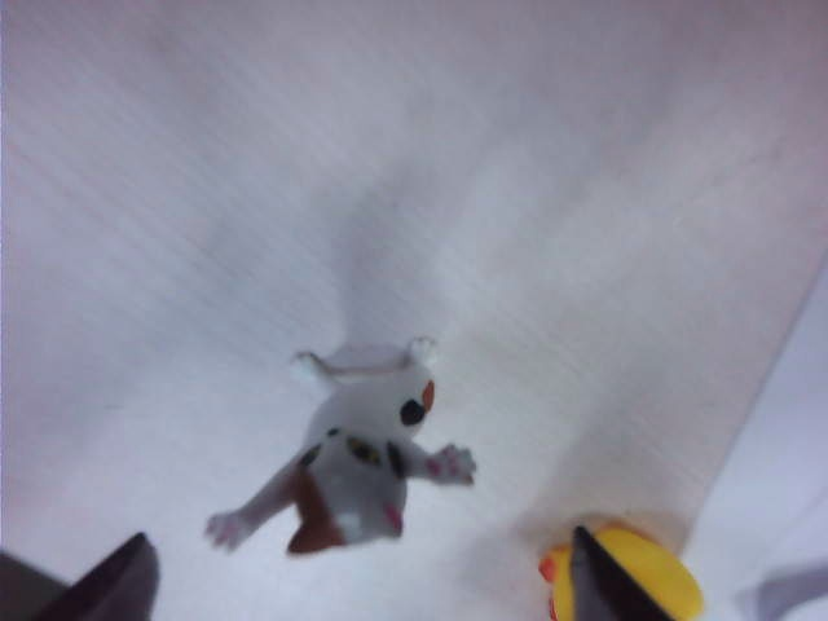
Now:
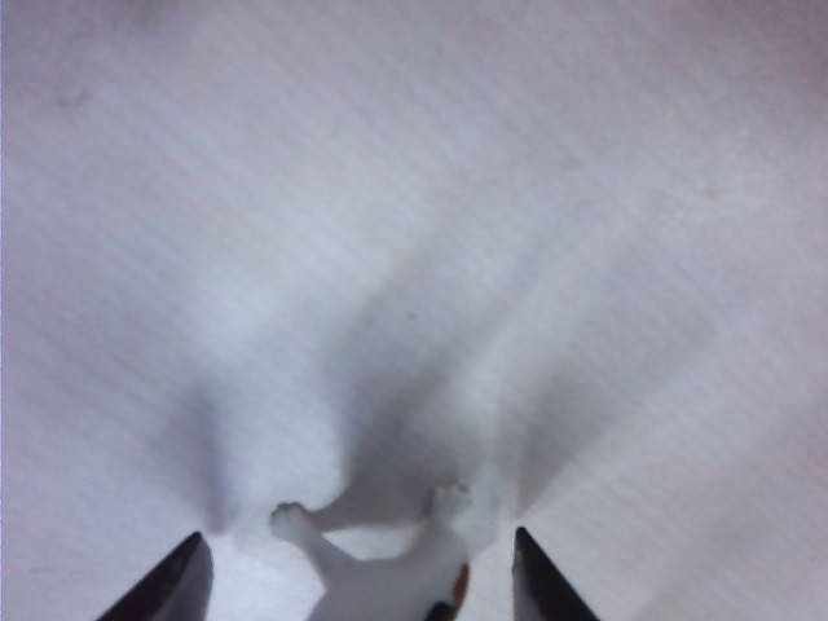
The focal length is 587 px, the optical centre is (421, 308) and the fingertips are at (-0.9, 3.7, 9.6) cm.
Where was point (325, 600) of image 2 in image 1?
[327, 403]
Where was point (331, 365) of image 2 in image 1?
[337, 242]
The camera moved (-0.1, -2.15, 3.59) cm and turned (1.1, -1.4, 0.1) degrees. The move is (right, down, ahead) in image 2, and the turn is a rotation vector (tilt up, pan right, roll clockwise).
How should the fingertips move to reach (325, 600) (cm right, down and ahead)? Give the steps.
Match in image 1: (327, 403)
Lens distortion: small
Without the rotation = (327, 403) rotated by (-1.1, 1.4, -0.1) degrees = (342, 414)
Shift in y = 414 - 600 = -186 px
Pixels from centre = 414 - 308 = 106 px
Depth = (focal length * move down - pixels from centre * move ahead) / shift = (587 * (-2.15) - 106 * 3.59) / (-186) = (-1262.05 - 380.54) / (-186) = -1642.59 / (-186) = 8.8 cm
Right of the camera = (x - centre x) * depth / focal length = (325 - 421) * 8.8 / 587 = -1.4 cm
Down from the camera = (y - centre y) * depth / focal length = (600 - 308) * 8.8 / 587 = 4.4 cm
Offset = (right, down, depth) - fingertips = (-1.4, 4.4, 8.8) - (-0.9, 3.7, 9.6) = (-0.5, 0.7, -0.8) cm
Between the fingers? yes
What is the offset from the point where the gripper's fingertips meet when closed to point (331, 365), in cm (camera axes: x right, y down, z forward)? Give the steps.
Match in image 1: (337, 242)
Lens distortion: small
Without the rotation = (337, 242) rotated by (-1.1, 1.4, -0.1) degrees = (352, 254)
Shift in y = 254 - 365 = -111 px
Pixels from centre = 254 - 308 = -54 px
Depth = (focal length * move down - pixels from centre * move ahead) / shift = (587 * (-2.15) - (-54) * 3.59) / (-111) = (-1262.05 - (-193.86)) / (-111) = -1068.19 / (-111) = 9.6 cm
Right of the camera = (x - centre x) * depth / focal length = (331 - 421) * 9.6 / 587 = -1.5 cm
Down from the camera = (y - centre y) * depth / focal length = (365 - 308) * 9.6 / 587 = 0.9 cm
Offset = (right, down, depth) - fingertips = (-1.5, 0.9, 9.6) - (-0.9, 3.7, 9.6) = (-0.6, -2.8, 0.0) cm
Between the fingers? no
